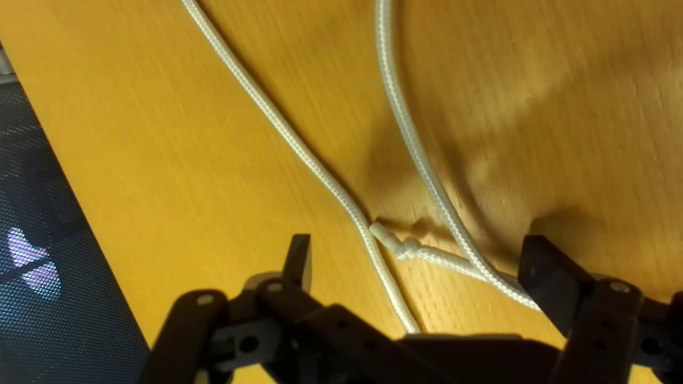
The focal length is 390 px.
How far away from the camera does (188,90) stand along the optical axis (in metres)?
0.226

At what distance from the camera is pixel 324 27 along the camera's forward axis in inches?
6.83

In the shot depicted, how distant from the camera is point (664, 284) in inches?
5.67

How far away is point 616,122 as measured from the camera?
0.135 meters

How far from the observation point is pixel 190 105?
22.9 cm

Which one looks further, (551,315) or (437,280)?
(437,280)

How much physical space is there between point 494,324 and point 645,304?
0.076m

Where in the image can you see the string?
[320, 170]

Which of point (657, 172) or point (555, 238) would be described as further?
point (555, 238)

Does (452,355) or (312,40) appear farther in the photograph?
(312,40)

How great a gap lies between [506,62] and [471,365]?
0.356 feet

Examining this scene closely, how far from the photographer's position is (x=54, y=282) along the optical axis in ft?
1.296

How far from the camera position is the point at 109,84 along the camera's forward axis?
0.258 metres

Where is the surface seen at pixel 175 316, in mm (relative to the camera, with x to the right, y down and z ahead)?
(-42, 31, 99)

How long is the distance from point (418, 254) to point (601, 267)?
7.3 cm

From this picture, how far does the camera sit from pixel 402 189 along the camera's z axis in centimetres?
18.2

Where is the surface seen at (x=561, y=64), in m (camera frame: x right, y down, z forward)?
(0.076, -0.045, 0.136)

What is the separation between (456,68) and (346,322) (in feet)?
0.359
